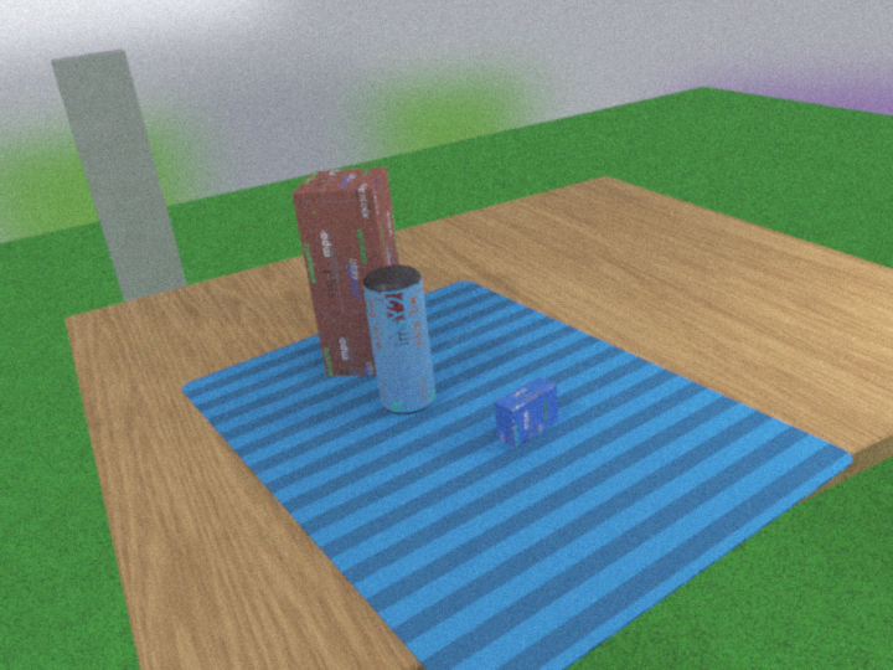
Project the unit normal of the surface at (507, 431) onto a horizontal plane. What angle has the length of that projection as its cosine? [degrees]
0
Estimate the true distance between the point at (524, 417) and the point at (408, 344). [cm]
12.3
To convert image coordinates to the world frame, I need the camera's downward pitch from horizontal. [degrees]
27
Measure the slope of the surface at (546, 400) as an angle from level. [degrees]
89
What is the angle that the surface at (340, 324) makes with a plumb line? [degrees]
0
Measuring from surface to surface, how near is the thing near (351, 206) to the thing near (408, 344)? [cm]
3.0
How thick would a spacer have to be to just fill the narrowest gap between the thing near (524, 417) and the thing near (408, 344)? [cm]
8.4
